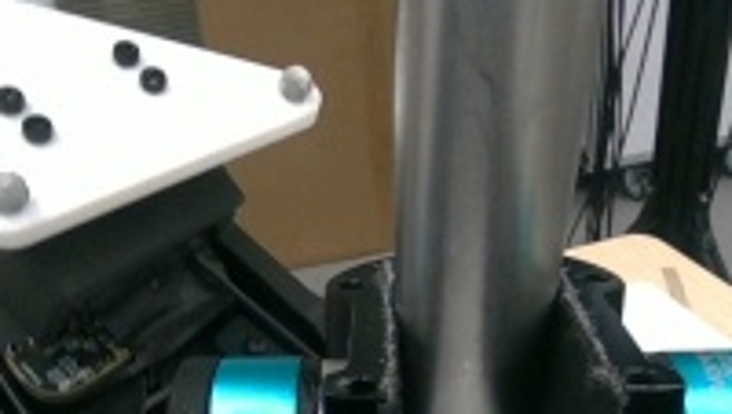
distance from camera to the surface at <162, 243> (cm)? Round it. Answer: Looking through the camera, the surface at <162, 243> is about 17 cm away.
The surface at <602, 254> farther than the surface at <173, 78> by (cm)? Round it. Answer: From the camera, the surface at <602, 254> is more distant than the surface at <173, 78> by 55 cm.
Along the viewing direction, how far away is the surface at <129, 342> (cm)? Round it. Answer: The depth of the surface at <129, 342> is 17 cm.
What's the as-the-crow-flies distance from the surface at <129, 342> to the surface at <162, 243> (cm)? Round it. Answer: The surface at <162, 243> lies at a distance from the surface at <129, 342> of about 2 cm.
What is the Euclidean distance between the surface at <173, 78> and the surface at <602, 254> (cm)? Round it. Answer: Measured point to point, the surface at <173, 78> and the surface at <602, 254> are 61 cm apart.
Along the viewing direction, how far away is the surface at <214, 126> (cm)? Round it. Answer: The z-distance from the camera to the surface at <214, 126> is 16 cm.
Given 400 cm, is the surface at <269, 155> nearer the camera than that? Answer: Yes
